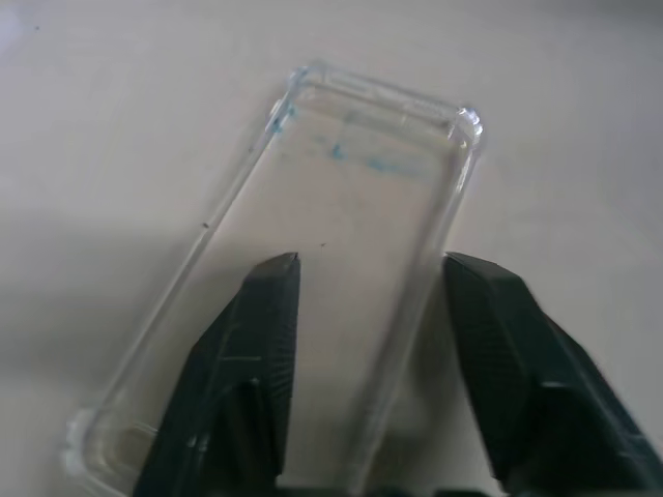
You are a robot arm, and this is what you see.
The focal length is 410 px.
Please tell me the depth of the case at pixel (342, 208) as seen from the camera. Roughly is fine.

11 centimetres

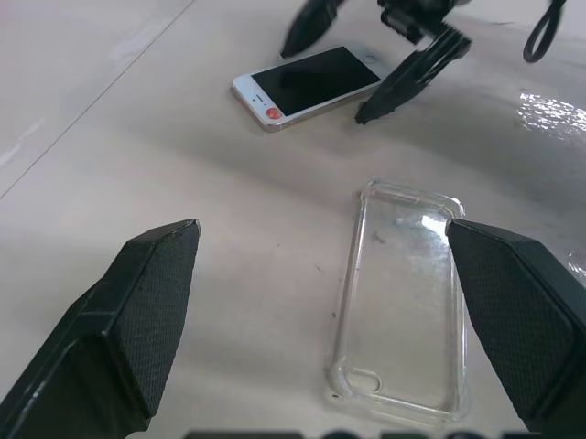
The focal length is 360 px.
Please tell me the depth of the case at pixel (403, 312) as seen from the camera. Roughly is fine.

18 centimetres

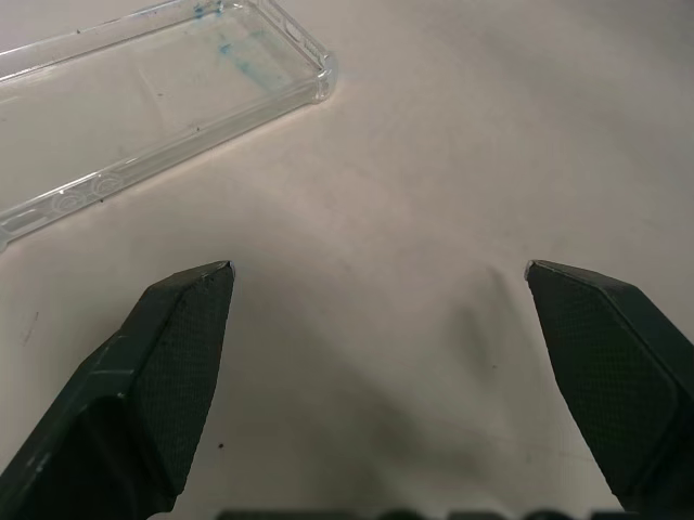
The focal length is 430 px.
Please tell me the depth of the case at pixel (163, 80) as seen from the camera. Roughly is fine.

15 centimetres

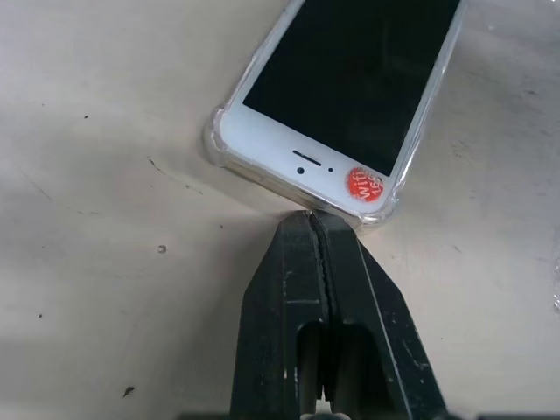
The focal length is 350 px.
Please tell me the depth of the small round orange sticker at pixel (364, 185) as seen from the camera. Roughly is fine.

10 centimetres

